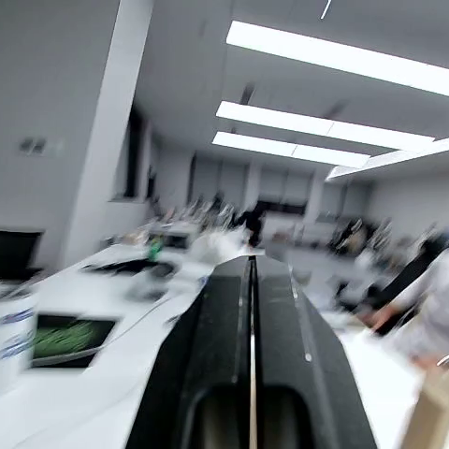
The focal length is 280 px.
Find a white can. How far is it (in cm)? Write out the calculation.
Position in the image: (4, 313)
Opposite edges: (0, 282), (9, 389)
Span in the image = √((9 − 0)² + (389 − 282)²) = 107 px
True span ≈ 18.4 cm
Distance from the camera = focal length × true span ÷ span in the image = 280 × 18.4 ÷ 107 = 48.1 cm
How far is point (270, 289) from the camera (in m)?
0.072
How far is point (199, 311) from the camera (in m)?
0.068
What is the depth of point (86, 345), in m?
0.663
